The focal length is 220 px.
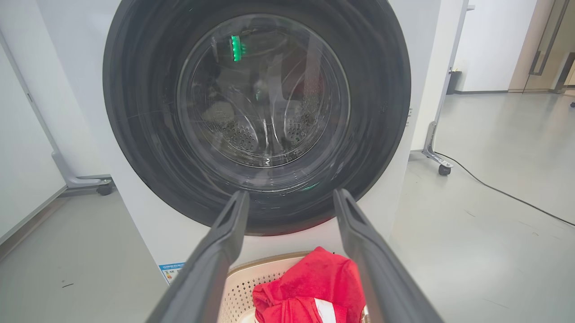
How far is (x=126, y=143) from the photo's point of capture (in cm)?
30.8

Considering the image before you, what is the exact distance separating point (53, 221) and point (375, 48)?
1196mm

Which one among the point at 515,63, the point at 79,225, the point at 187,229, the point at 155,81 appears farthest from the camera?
the point at 515,63

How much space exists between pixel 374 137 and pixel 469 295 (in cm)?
48.6

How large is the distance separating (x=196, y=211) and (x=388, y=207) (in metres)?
0.39

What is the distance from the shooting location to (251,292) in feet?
1.54

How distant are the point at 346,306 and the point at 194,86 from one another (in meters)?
0.46

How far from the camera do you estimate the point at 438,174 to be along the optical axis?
101.9 centimetres

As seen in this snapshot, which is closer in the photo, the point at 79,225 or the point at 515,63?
the point at 79,225

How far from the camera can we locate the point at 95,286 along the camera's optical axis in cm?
56.1

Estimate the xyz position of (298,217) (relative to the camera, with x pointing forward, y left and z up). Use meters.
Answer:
(0.407, -0.020, -0.080)

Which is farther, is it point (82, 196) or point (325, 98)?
point (82, 196)

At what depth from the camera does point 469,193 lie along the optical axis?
0.88m

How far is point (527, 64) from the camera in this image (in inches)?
96.10

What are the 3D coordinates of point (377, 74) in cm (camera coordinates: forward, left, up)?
(31.8, -13.1, 14.7)

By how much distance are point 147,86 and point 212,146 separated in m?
0.13

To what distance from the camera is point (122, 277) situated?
583 millimetres

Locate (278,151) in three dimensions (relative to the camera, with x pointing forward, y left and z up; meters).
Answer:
(0.423, 0.018, 0.043)

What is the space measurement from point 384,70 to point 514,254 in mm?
712

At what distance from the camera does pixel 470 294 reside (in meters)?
0.51

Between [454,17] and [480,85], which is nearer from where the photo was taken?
[454,17]

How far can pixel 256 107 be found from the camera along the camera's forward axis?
0.38 metres

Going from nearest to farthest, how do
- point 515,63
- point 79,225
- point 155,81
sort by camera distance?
1. point 155,81
2. point 79,225
3. point 515,63
